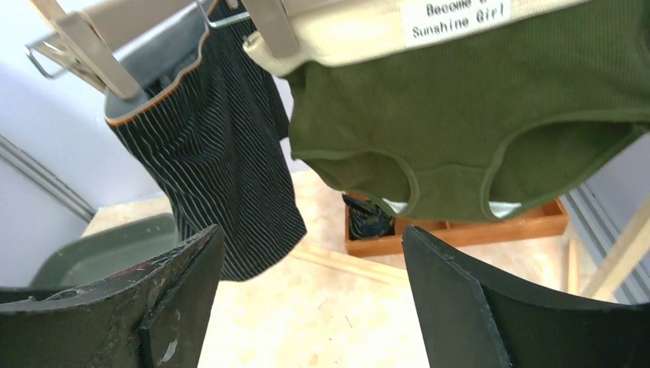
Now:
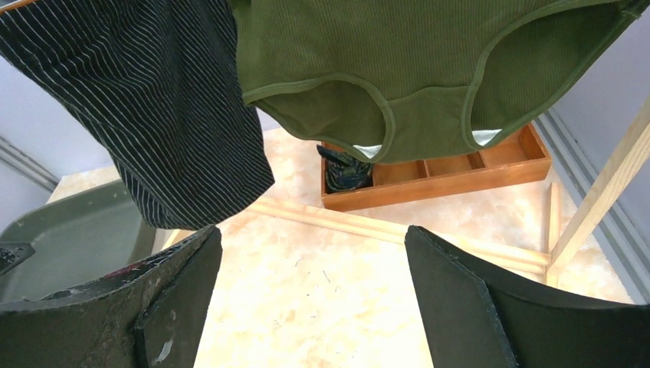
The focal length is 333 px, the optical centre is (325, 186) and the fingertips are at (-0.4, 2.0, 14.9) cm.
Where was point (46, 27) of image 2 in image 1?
[159, 121]
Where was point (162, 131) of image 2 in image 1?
[226, 194]
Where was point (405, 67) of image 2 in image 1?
[431, 147]
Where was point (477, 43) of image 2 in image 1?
[496, 136]
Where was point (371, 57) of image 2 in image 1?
[401, 139]
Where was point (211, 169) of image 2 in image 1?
[257, 223]
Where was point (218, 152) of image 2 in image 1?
[261, 207]
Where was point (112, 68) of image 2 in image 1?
[195, 147]
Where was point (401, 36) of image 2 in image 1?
[429, 127]
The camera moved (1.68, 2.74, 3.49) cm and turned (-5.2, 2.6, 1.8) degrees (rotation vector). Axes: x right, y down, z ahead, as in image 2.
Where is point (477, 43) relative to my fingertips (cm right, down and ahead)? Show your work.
In image 1: (496, 136)
Lens distortion: small
With the camera's turn undone = (496, 136) rotated by (5.2, -2.6, -1.8) degrees = (478, 101)
Parallax in y = 101 - 43 = 58 px
Pixels from centre = 101 - 186 = -85 px
Depth = (focal length · move down - pixels from centre · move ahead) / parallax = (333 · 2.74 - (-85) · 3.49) / 58 = (912.42 - (-296.65)) / 58 = 1209.07 / 58 = 20.8 cm
Right of the camera ≈ 9.7 cm
Down from the camera ≈ -9.1 cm
Offset = (right, down, depth) - fingertips = (9.7, -9.1, 20.8) - (-0.4, 2.0, 14.9) = (10.1, -11.1, 5.9) cm
Between the fingers? no
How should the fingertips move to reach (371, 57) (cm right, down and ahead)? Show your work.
In image 1: (401, 139)
Lens distortion: small
With the camera's turn undone = (401, 139) rotated by (5.2, -2.6, -1.8) degrees = (384, 106)
Parallax in y = 106 - 57 = 49 px
Pixels from centre = 106 - 186 = -80 px
Depth = (focal length · move down - pixels from centre · move ahead) / parallax = (333 · 2.74 - (-80) · 3.49) / 49 = (912.42 - (-279.2)) / 49 = 1191.62 / 49 = 24.3 cm
Right of the camera = (x - centre x) · depth / focal length = (371 - 325) · 24.3 / 333 = 3.4 cm
Down from the camera = (y - centre y) · depth / focal length = (57 - 186) · 24.3 / 333 = -9.4 cm
Offset = (right, down, depth) - fingertips = (3.4, -9.4, 24.3) - (-0.4, 2.0, 14.9) = (3.8, -11.4, 9.4) cm
Between the fingers? no
